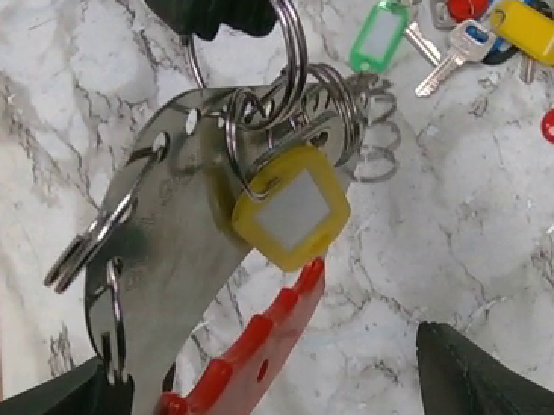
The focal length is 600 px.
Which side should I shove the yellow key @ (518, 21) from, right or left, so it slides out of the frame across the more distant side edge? right
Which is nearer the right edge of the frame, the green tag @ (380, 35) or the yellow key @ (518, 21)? the yellow key
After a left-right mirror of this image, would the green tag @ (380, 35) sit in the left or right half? left
